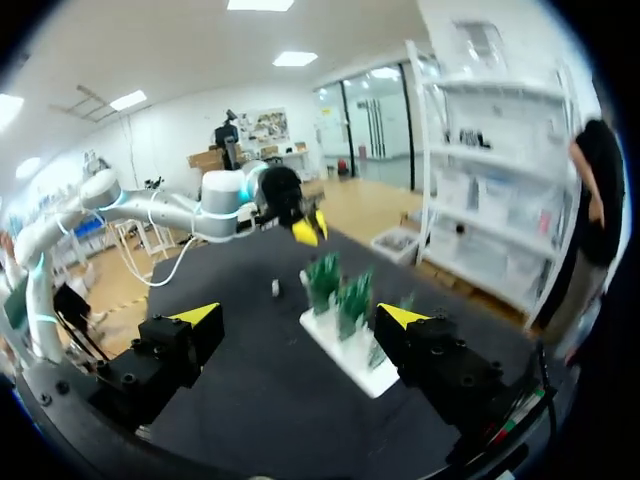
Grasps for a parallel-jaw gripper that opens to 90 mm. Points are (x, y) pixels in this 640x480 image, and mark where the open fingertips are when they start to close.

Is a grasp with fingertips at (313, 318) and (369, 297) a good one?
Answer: No

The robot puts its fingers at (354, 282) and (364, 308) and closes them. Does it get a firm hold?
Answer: Yes

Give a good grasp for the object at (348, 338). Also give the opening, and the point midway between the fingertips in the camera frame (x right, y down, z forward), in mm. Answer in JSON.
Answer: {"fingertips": [[330, 311], [376, 286]], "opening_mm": 85, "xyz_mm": [71, 96, 288]}

